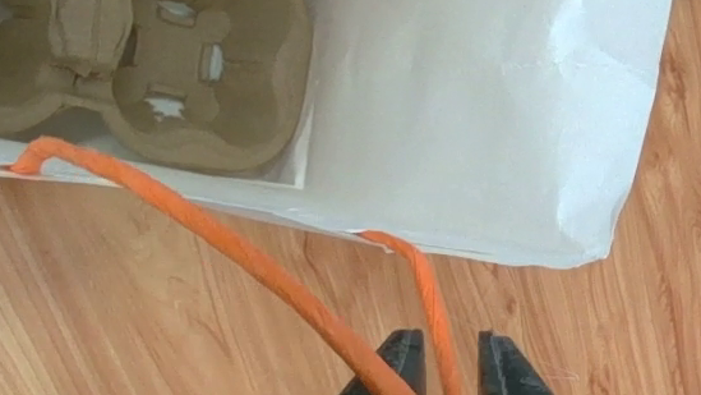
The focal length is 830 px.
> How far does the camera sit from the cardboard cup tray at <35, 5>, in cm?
34.7
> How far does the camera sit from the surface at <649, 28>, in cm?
24.0
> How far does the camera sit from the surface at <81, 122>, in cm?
37.3
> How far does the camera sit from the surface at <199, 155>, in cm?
38.6
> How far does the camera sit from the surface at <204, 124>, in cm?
41.8
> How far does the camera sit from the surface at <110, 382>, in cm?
43.1
